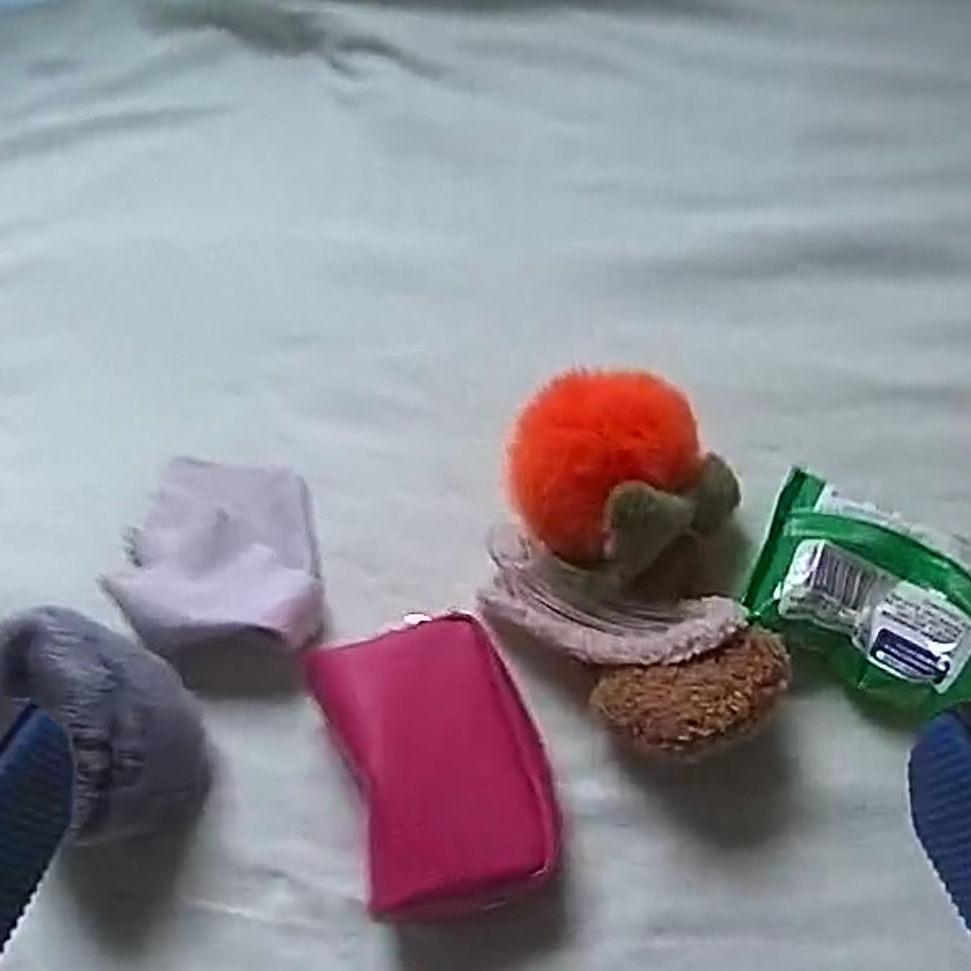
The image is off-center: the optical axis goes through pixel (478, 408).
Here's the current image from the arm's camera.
Q: Locate the orange pompom plush in 3D relative to the camera. Output x, y, z in cm, where the axes are x right, y down, z forward.
A: (4.3, 1.4, 33.4)
Q: What would the coordinates of the pink pouch be in the camera's reference frame (x right, y down, z forward), in cm?
A: (-2.0, 9.0, 31.9)
Q: Report x, y, z in cm for the green wipes pack, relative to the camera, with axes x right, y down, z forward.
A: (14.7, 6.3, 31.1)
